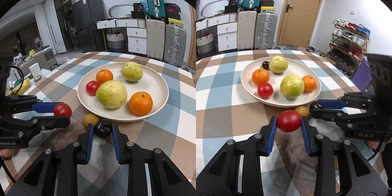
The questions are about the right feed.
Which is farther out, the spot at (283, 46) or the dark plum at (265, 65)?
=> spot at (283, 46)
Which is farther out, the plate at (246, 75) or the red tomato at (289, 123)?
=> plate
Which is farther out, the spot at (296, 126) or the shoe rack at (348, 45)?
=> shoe rack at (348, 45)
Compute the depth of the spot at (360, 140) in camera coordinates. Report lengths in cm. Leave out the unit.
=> 16.3
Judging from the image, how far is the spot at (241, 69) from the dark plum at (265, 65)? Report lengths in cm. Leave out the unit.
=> 7.8
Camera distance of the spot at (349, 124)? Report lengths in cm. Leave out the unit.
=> 10.3
